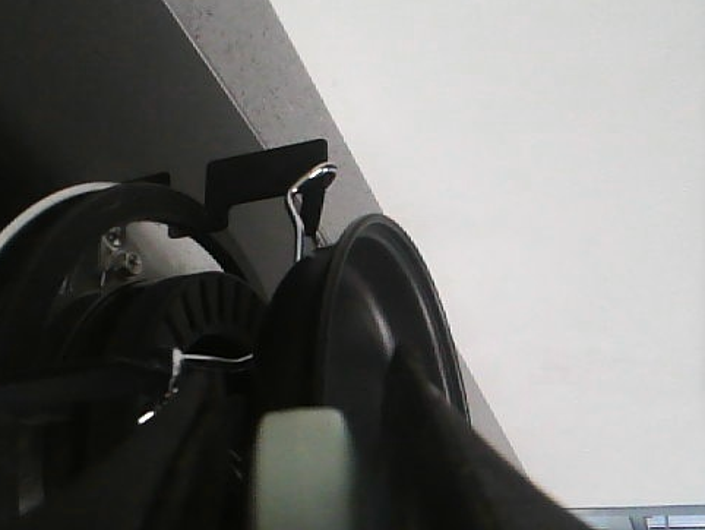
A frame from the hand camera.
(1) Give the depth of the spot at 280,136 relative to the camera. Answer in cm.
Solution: Roughly 40 centimeters from the viewpoint.
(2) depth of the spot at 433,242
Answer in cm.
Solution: It's roughly 59 centimeters from the lens.
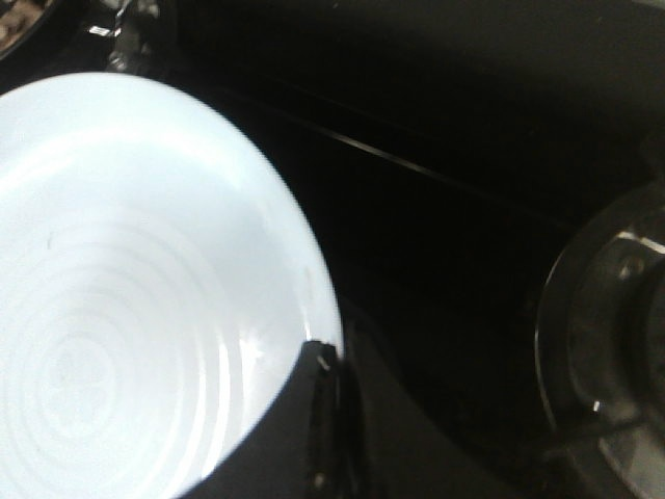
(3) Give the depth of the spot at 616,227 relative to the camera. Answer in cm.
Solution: Roughly 24 centimeters from the viewpoint.
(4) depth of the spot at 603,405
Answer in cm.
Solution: It's roughly 21 centimeters from the lens.
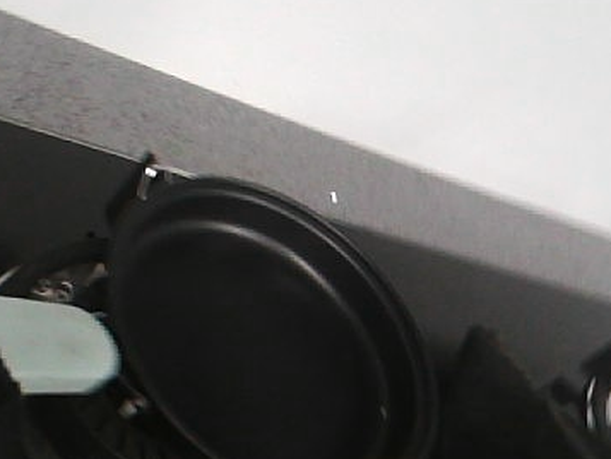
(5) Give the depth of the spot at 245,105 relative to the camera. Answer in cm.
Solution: Roughly 63 centimeters from the viewpoint.
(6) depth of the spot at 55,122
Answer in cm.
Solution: It's roughly 49 centimeters from the lens.
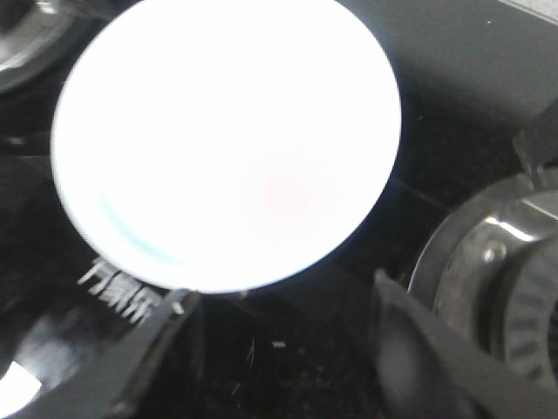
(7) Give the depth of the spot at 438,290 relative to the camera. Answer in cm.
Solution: Roughly 21 centimeters from the viewpoint.
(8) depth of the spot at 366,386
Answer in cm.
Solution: It's roughly 21 centimeters from the lens.
